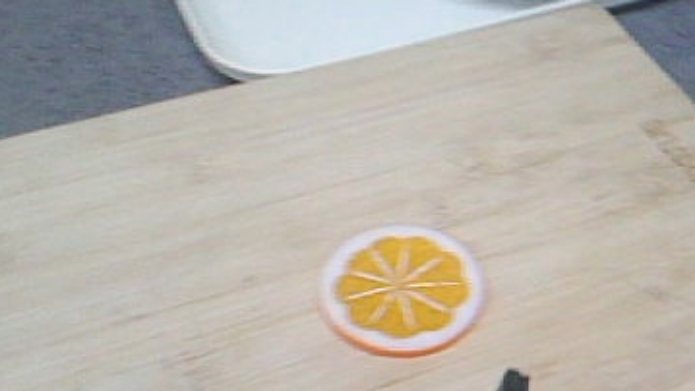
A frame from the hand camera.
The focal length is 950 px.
- Could a parallel gripper set to 9 cm close around the orange at (399, 285)?
- Yes
- distance from camera to the orange at (399, 285)?
- The depth is 33 cm.
